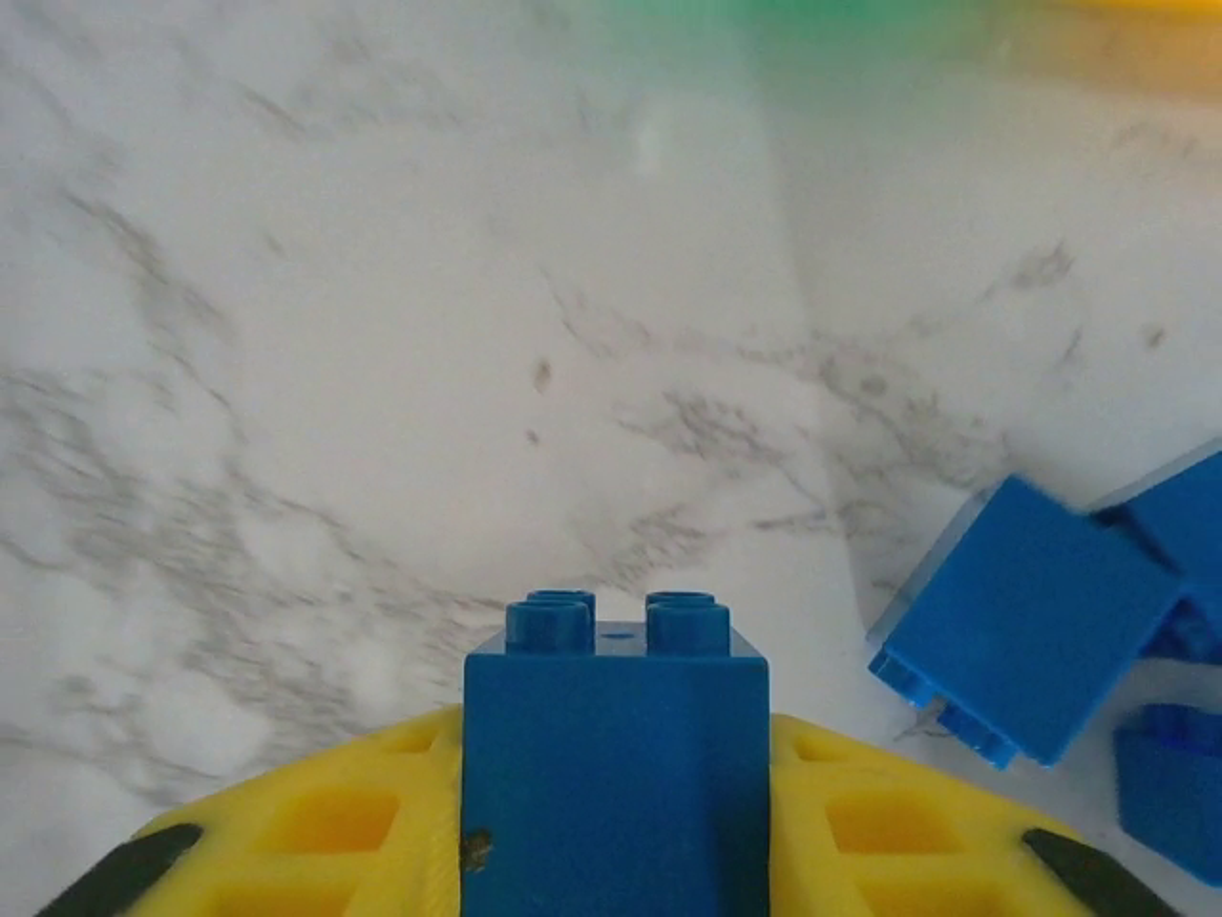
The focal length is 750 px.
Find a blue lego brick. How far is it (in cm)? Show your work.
Pixel: (617, 736)
Edges: (464, 753), (768, 753)
Size in the image = 768 - 464 = 304 px
Physical size ~ 3.0 cm
Depth = focal length * physical size / size in the image = 750 * 3.0 / 304 = 7.4 cm
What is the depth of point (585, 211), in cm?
19.3
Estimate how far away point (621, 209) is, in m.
0.191
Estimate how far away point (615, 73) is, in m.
0.199
